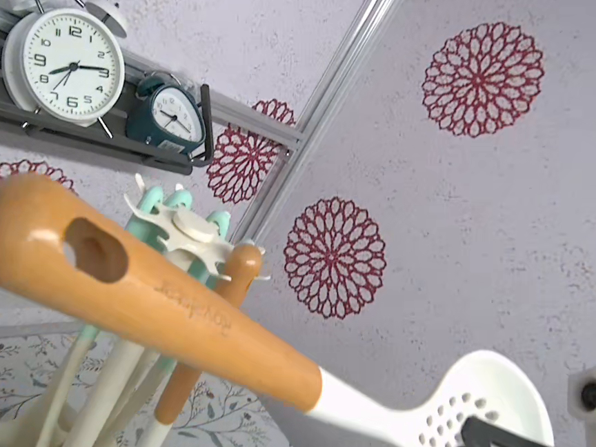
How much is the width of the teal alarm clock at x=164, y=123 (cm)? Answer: 8.7
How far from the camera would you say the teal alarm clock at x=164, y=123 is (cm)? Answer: 55.6
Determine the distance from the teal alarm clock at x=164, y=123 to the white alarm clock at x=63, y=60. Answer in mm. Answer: 143
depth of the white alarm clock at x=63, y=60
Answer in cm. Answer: 44.1
